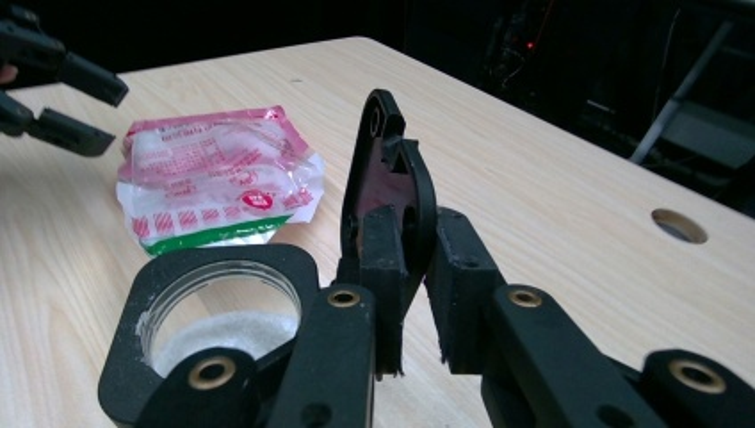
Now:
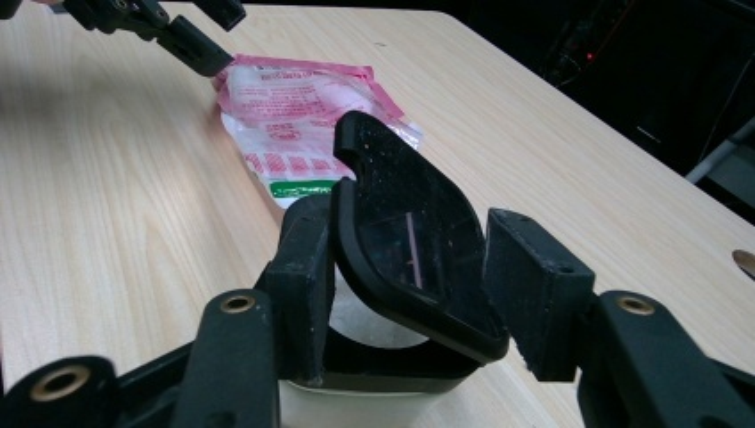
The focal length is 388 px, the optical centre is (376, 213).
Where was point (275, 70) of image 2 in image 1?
[176, 129]
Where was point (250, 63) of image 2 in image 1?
[153, 127]
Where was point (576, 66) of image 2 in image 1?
[519, 57]
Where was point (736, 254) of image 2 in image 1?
[656, 213]
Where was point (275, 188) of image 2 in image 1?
[157, 246]
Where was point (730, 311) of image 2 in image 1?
[649, 270]
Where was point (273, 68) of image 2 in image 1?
[175, 128]
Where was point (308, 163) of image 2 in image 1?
[198, 215]
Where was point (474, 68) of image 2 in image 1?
[391, 85]
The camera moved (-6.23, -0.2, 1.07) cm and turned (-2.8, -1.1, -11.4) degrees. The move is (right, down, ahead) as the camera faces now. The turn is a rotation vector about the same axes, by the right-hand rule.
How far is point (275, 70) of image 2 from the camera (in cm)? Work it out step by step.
In image 1: (176, 129)
Lens distortion: small
Without the rotation = (176, 129) rotated by (2.8, 1.1, 11.4) degrees = (205, 72)
Disparity in x = 205 - 275 = -70 px
Pixels from centre = 205 - 376 = -171 px
Depth = (focal length * move right - pixels from centre * move ahead) / disparity = (388 * (-6.23) - (-171) * 1.07) / (-70) = (-2417.24 - (-182.97)) / (-70) = -2234.27 / (-70) = 31.9 cm
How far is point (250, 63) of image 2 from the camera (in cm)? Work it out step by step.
In image 1: (153, 127)
Lens distortion: small
Without the rotation = (153, 127) rotated by (2.8, 1.1, 11.4) degrees = (183, 66)
Disparity in x = 183 - 250 = -67 px
Pixels from centre = 183 - 376 = -193 px
Depth = (focal length * move right - pixels from centre * move ahead) / disparity = (388 * (-6.23) - (-193) * 1.07) / (-67) = (-2417.24 - (-206.51)) / (-67) = -2210.73 / (-67) = 33.0 cm
